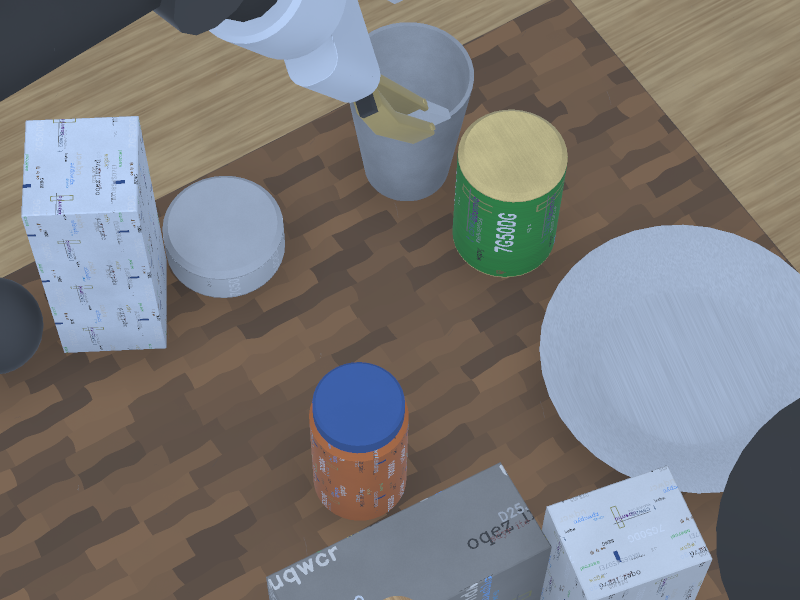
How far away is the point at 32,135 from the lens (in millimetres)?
1172

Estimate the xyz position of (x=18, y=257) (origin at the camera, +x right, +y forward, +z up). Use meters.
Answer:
(-0.423, 2.074, 0.047)

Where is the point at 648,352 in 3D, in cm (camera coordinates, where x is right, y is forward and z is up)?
(17.3, 130.4, -3.7)

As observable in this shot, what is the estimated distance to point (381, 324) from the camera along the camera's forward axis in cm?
131.7

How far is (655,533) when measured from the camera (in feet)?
3.632

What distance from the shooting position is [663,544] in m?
1.104

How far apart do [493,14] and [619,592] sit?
1.262 m

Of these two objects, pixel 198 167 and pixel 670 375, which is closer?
pixel 670 375

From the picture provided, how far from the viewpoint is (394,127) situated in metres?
1.021

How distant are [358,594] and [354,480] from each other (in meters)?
0.092

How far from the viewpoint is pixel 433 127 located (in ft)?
3.482

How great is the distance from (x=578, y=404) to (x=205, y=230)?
287mm

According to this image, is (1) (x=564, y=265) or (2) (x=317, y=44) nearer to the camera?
(2) (x=317, y=44)

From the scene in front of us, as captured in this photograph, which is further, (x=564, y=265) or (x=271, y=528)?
(x=564, y=265)

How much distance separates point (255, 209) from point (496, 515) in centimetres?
31.2

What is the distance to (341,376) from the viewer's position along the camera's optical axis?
116.1 cm

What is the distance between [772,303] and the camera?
131.6 centimetres
